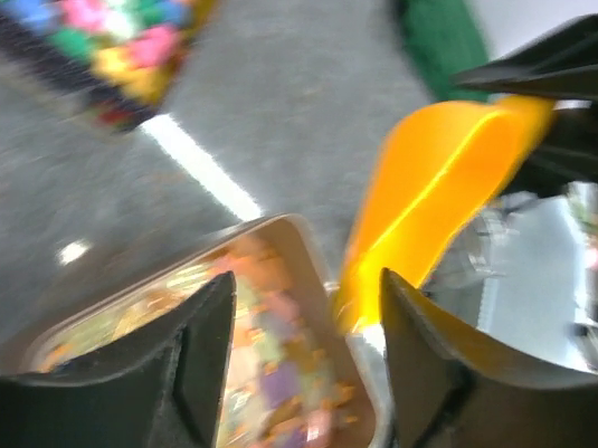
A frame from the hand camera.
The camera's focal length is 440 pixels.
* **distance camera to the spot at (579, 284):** 97.4 centimetres.
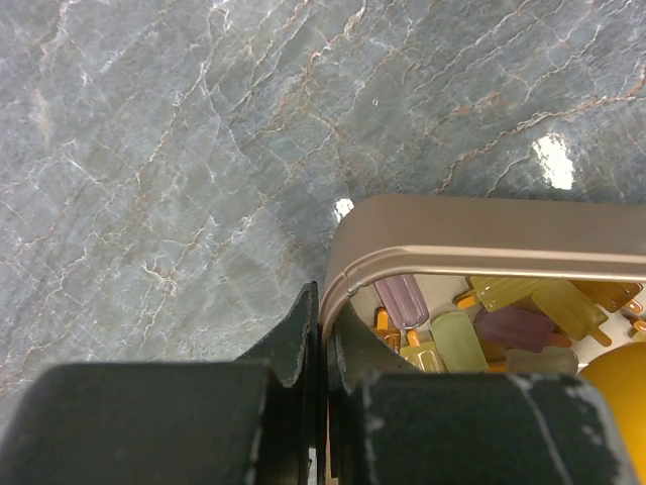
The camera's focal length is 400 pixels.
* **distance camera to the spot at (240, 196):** 19.2 centimetres.
